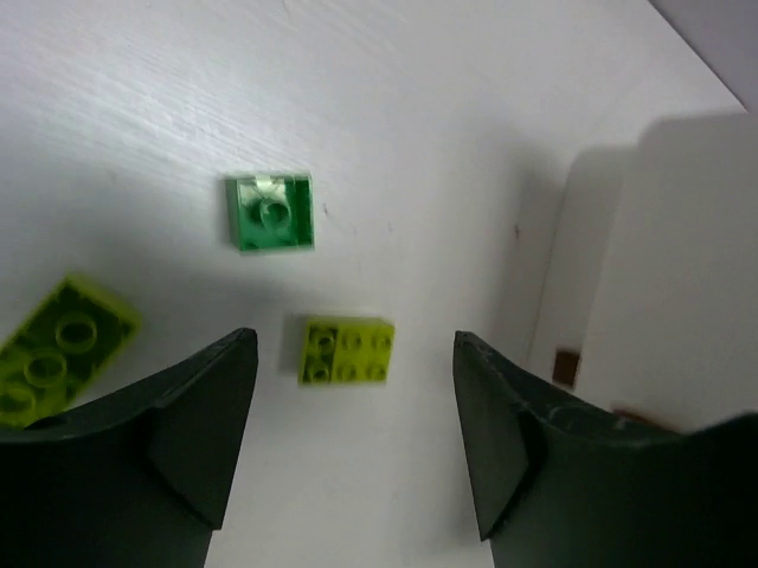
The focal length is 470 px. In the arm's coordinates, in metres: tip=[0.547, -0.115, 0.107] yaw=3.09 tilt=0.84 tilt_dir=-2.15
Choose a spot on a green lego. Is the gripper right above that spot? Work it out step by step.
Green lego: at (269, 206)
Spot straight below the gripper: (273, 294)
Error right in the picture ≈ -0.007 m
Error up in the picture ≈ 0.042 m
Picture right, in the arm's axes = (cos(yaw), sin(yaw)) = (cos(3.09), sin(3.09)) = (-0.999, 0.052)
Picture up, in the arm's axes = (-sin(yaw), cos(yaw)) = (-0.052, -0.999)
Move = error right × picture right + error up × picture up = -0.007 × (-0.999, 0.052) + 0.042 × (-0.052, -0.999) = (0.005, -0.042) m
New position = tip + move = (0.547, -0.115) + (0.005, -0.042) = (0.552, -0.157) m
Length of the move = √(0.005² + (-0.042)²) = 0.042 m
Lined up (within 0.02 m)? 0.042 ≥ 0.02, so no
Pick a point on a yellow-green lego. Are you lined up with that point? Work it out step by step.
Yellow-green lego: at (348, 349)
Spot straight below the gripper: (273, 294)
Error right in the picture ≈ 0.029 m
Error up in the picture ≈ -0.027 m
Picture right, in the arm's axes = (cos(yaw), sin(yaw)) = (cos(3.09), sin(3.09)) = (-0.999, 0.052)
Picture up, in the arm's axes = (-sin(yaw), cos(yaw)) = (-0.052, -0.999)
Move = error right × picture right + error up × picture up = 0.029 × (-0.999, 0.052) + (-0.027) × (-0.052, -0.999) = (-0.028, 0.028) m
New position = tip + move = (0.547, -0.115) + (-0.028, 0.028) = (0.519, -0.087) m
Length of the move = √((-0.028)² + 0.028²) = 0.040 m
Lined up (within 0.02 m)? 0.040 ≥ 0.02, so no
